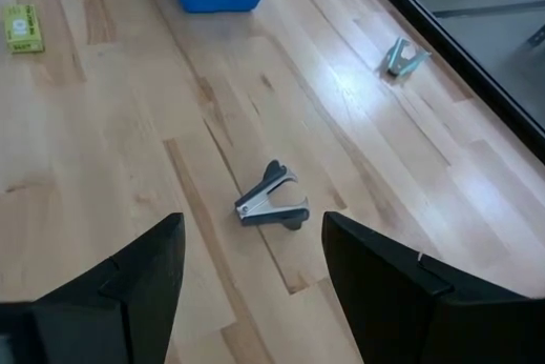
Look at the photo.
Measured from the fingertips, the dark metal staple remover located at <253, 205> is 157 mm away.
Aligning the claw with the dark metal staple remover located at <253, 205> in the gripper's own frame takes 8 mm to the right and 61 mm down.
